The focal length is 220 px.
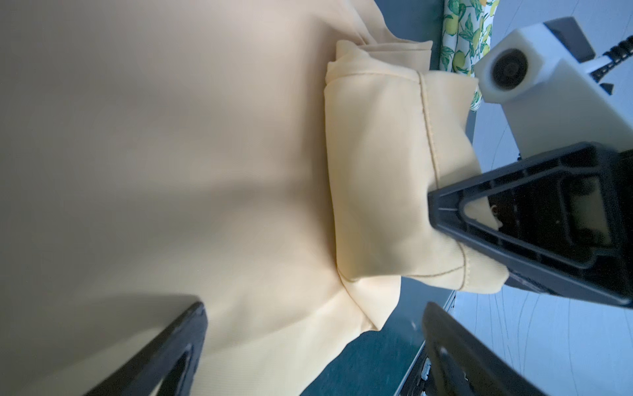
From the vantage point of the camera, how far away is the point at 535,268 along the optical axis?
10.0cm

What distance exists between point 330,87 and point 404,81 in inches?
1.48

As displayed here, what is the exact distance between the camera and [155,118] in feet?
0.25

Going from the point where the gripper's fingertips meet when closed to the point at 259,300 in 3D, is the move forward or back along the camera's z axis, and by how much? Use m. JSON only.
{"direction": "forward", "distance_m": 0.024}

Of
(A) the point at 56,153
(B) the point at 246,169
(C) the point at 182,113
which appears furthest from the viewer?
(B) the point at 246,169

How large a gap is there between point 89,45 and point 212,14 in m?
0.04

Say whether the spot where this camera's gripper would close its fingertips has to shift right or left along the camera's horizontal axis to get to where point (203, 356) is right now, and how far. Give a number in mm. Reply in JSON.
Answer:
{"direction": "left", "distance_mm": 49}

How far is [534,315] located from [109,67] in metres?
0.83

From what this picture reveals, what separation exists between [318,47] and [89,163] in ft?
0.35

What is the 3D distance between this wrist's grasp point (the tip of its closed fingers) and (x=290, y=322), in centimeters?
4.8

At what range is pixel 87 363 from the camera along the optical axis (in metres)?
0.07

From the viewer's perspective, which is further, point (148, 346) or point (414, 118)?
point (414, 118)

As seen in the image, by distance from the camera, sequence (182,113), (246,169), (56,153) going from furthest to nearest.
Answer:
(246,169)
(182,113)
(56,153)

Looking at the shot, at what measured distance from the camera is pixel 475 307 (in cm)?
61.7

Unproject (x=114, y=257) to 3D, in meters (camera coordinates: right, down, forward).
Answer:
(-0.067, 0.021, 0.076)

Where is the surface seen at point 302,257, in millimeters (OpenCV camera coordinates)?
(-6, 38, 137)

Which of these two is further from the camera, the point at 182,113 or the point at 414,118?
the point at 414,118

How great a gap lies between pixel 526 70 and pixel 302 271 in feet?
0.50

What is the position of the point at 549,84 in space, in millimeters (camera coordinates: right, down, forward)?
(119, -50, 111)

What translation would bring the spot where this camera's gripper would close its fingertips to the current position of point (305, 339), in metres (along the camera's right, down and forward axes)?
(-0.004, 0.040, 0.051)

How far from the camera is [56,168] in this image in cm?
6.3

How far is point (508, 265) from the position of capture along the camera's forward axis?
0.11m

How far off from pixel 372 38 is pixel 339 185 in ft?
0.35

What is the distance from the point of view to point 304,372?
15.1 cm

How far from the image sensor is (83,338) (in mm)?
72

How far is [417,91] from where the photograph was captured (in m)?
0.11

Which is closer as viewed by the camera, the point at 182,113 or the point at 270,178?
the point at 182,113
